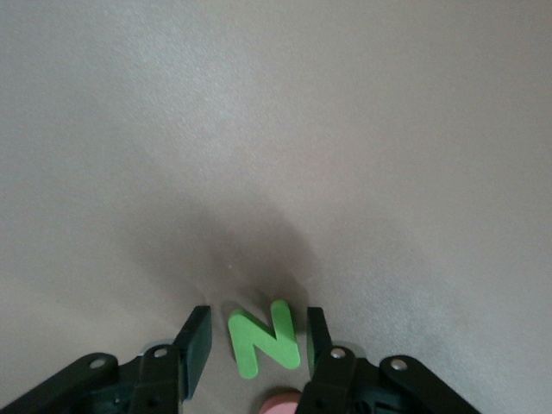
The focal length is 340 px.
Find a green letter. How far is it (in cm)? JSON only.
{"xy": [250, 334], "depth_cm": 15.7}
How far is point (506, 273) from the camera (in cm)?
16.5
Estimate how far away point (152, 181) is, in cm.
15.3
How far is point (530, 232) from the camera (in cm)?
16.4
